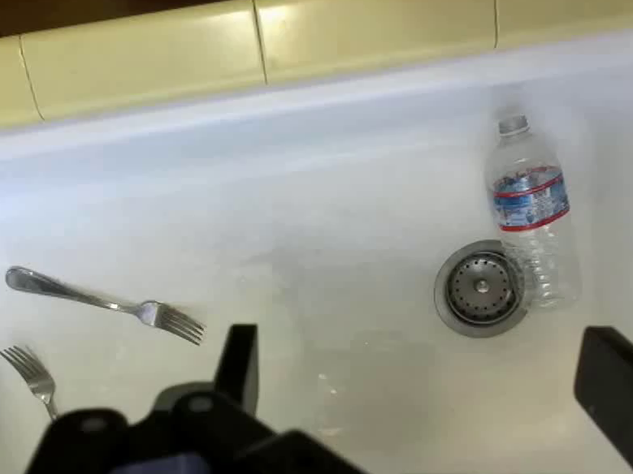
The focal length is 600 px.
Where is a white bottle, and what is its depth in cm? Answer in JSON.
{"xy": [523, 170], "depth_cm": 57.1}
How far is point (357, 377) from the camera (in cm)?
67.4
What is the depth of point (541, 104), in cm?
57.5
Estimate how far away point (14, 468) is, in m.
0.668
